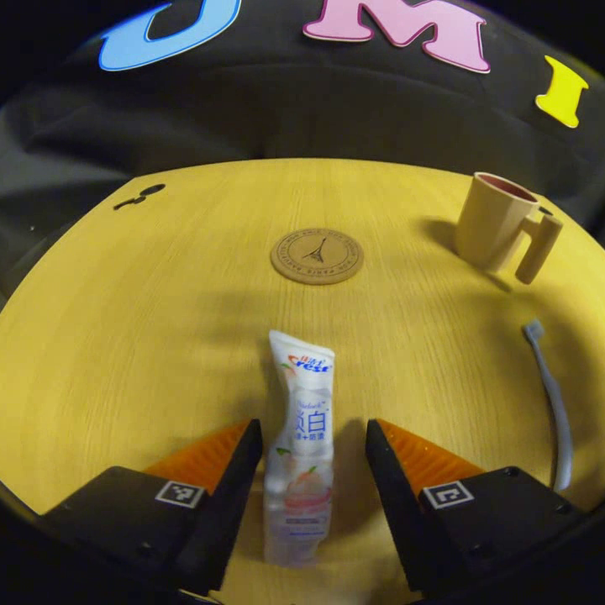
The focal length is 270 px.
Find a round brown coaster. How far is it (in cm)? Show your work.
Location: (317, 255)
Edges: (270, 256), (362, 256)
Size in pixels = 362 − 270 = 92 px
Real size ≈ 9.0 cm
Depth = focal length × real size / size in pixels = 270 × 9.0 / 92 = 26.4 cm
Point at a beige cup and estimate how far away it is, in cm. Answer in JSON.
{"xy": [497, 223], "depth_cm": 20.8}
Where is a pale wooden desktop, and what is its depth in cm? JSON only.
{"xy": [131, 336], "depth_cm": 18.6}
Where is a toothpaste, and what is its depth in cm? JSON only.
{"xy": [301, 445], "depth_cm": 11.9}
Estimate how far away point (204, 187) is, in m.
0.384
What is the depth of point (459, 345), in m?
0.191
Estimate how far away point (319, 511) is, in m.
0.095
